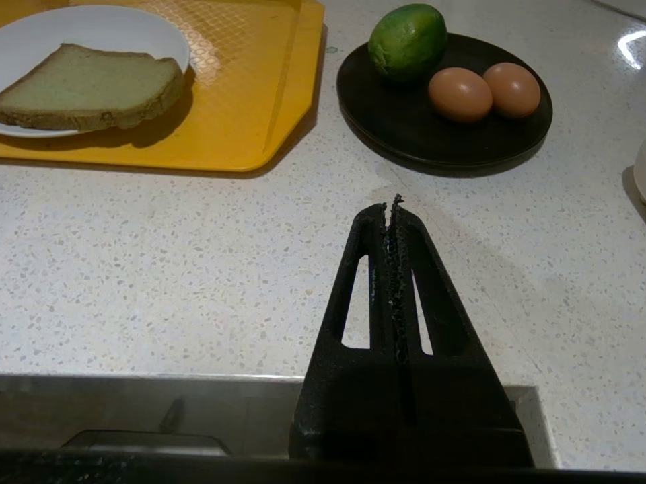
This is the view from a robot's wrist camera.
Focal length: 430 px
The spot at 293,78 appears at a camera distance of 0.389 m.
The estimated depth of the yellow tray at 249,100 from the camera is 0.413 m.
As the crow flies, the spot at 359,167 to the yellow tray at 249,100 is 0.132 m.
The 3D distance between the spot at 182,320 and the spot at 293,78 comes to 0.232 m.
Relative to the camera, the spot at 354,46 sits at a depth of 0.468 m.
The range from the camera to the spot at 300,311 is 0.292 m.
